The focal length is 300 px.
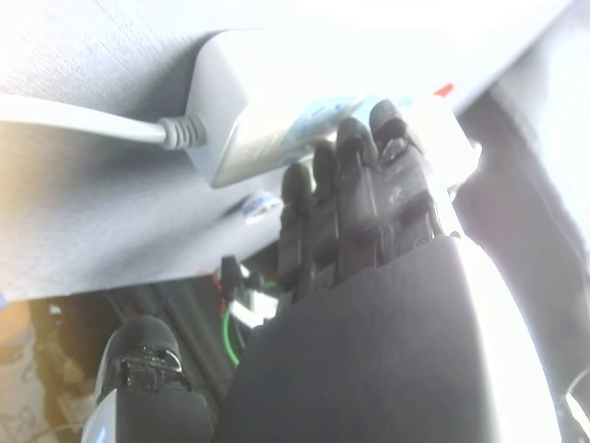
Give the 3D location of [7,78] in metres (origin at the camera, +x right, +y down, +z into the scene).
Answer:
(-0.084, -0.043, 0.080)

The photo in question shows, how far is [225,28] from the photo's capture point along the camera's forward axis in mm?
107

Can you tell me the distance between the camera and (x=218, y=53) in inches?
3.90

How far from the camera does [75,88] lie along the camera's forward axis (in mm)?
95

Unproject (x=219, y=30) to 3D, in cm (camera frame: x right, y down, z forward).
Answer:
(-3.4, -7.3, 10.7)

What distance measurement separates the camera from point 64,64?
8.6 cm

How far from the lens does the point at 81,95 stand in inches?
3.87

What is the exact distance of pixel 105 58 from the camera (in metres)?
0.092

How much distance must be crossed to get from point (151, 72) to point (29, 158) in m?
0.054

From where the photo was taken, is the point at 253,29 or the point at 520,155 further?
the point at 520,155

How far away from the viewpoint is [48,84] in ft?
0.290

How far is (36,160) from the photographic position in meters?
0.110

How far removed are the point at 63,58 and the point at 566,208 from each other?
0.674 m

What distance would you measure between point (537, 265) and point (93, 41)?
667 millimetres

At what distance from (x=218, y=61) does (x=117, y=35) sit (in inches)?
1.14

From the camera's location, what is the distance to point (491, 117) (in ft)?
1.953

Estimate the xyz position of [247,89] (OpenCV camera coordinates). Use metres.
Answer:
(-0.021, -0.046, 0.096)

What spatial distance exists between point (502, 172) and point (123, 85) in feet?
2.186

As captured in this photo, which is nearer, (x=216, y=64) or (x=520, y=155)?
(x=216, y=64)
